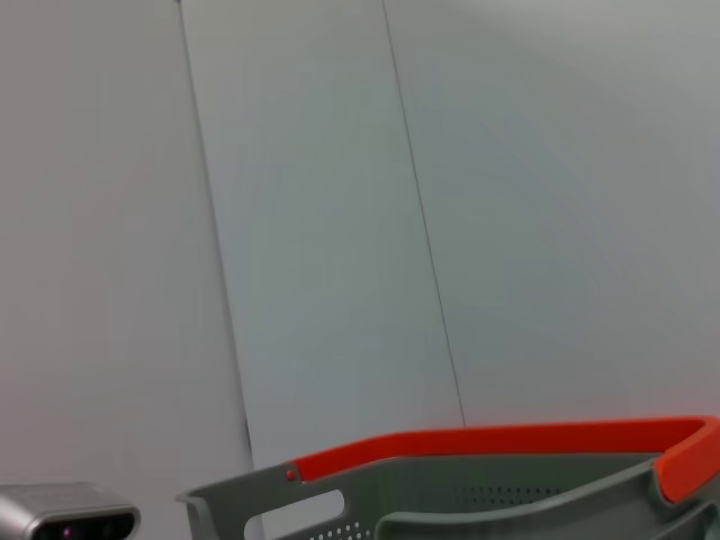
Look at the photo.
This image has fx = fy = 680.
Query: Give the depth of pixel [520, 118] relative to the camera. Use cm. Digits only.
Result: 59.0
Query: Give the depth of pixel [569, 320] relative to the camera. Use cm. Digits only.
Result: 57.0
Query: Give the depth of pixel [596, 524] relative to the camera. Use cm. Digits only.
Result: 34.7
Query: Give the depth of pixel [56, 426] relative to the camera. Use cm. Digits only.
Result: 81.6
Query: Give the depth of pixel [696, 380] relative to the camera. Use cm. Digits only.
Result: 49.3
Query: Give the depth of pixel [356, 77] relative to the camera. Use cm. Digits only.
Result: 74.7
Query: Pixel [387, 377] is how far from the camera, in cm? Digits only.
Result: 74.7
Query: Not the pixel distance, the real one: how far is pixel [56, 426] from pixel [696, 380], in cm? Digits only.
Result: 69.3
